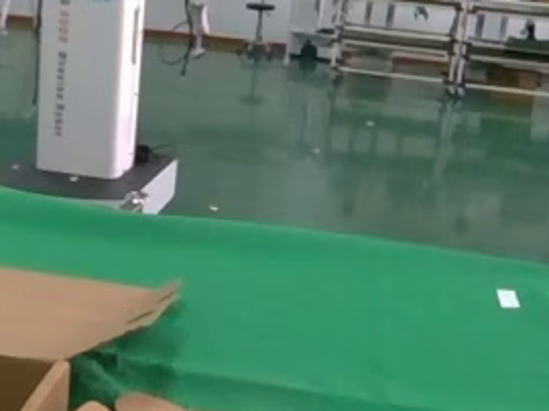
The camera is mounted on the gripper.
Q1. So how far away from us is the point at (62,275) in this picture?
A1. About 66.8 cm

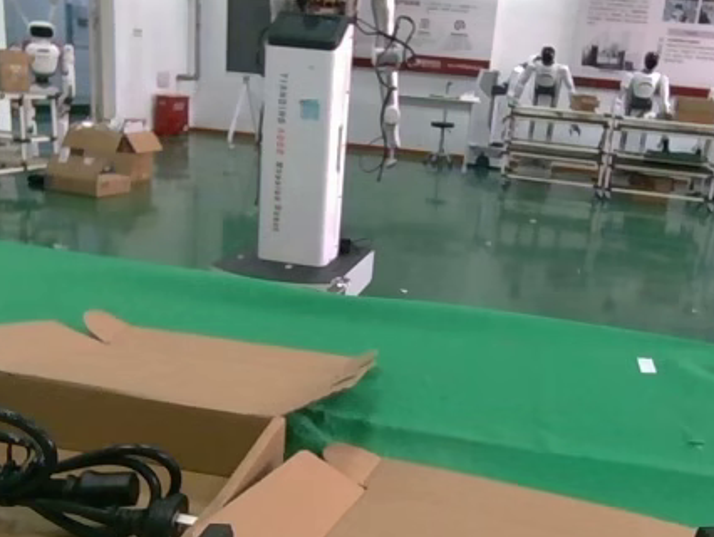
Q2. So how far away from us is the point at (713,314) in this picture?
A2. About 315.2 cm

